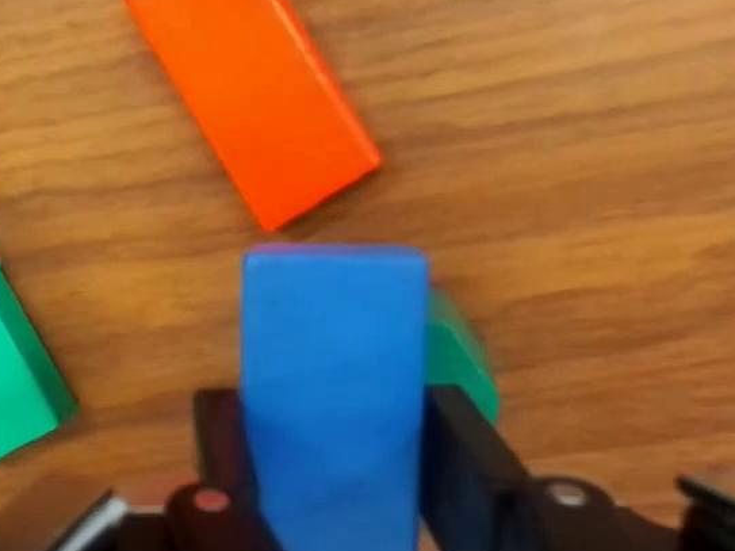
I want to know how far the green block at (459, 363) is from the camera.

19.2 centimetres.

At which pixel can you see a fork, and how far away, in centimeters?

No fork in view, so I can't say.

